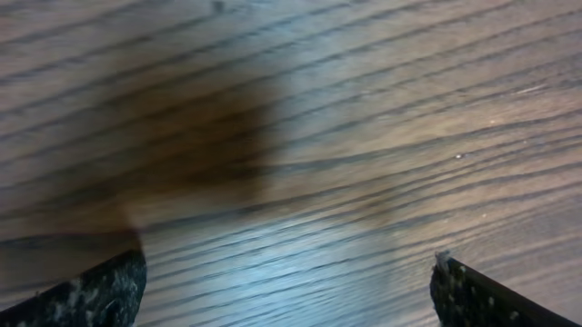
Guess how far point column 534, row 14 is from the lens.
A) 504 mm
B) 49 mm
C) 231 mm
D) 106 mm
D
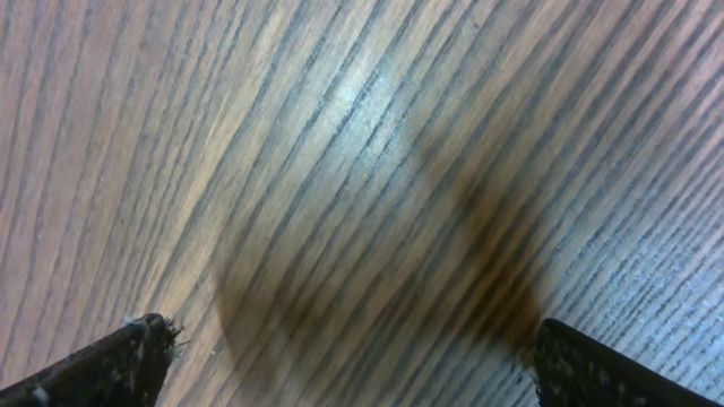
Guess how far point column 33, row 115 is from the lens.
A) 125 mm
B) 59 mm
A
